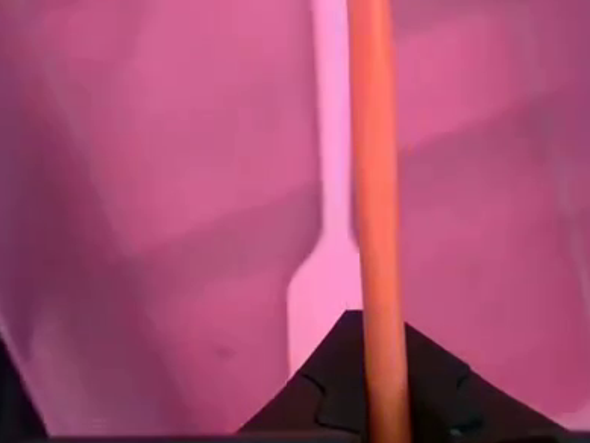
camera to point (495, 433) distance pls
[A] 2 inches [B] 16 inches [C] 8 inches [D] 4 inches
A
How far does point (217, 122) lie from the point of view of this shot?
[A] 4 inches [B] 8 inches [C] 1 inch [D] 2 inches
B
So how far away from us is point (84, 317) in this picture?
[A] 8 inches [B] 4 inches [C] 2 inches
A
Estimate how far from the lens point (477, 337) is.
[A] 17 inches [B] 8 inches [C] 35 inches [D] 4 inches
B
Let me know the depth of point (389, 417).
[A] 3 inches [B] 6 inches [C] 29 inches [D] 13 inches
A
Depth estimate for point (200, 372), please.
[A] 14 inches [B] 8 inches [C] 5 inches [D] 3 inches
B
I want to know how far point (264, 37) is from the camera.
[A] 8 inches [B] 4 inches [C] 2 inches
A
